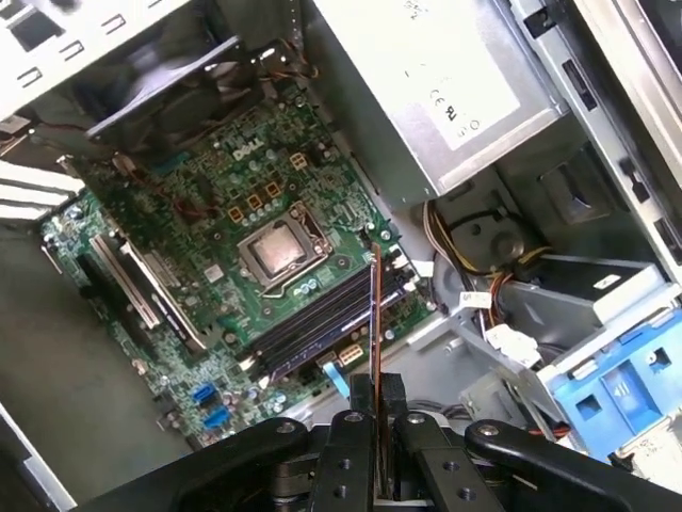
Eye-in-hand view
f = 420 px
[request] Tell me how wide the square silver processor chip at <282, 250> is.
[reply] 0.068 m.
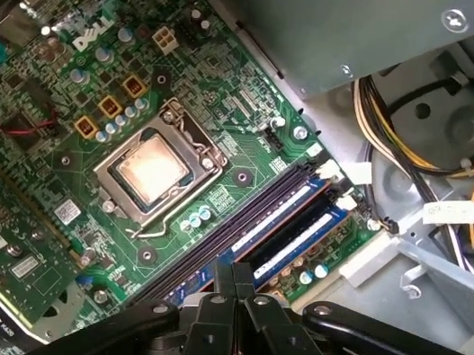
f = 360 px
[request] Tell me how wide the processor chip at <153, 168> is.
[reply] 0.032 m.
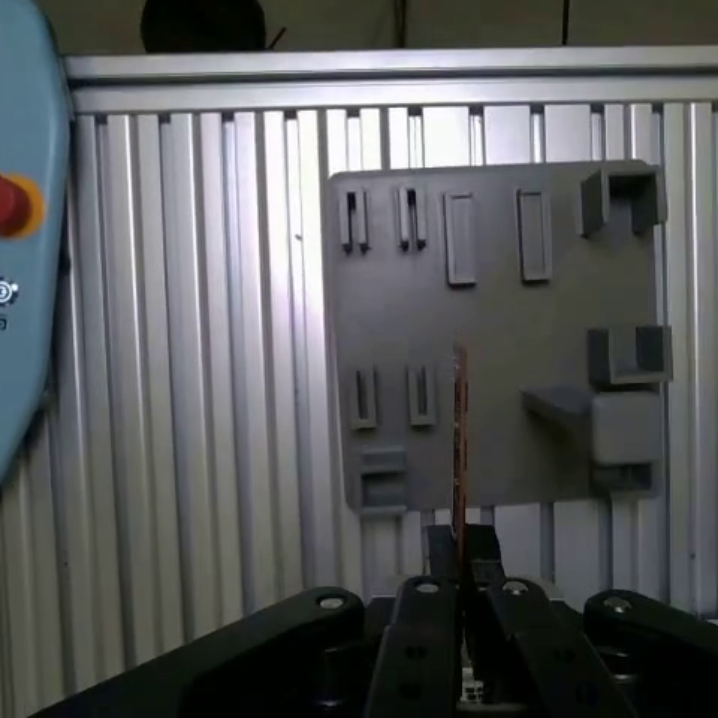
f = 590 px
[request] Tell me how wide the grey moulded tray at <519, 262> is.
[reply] 0.199 m.
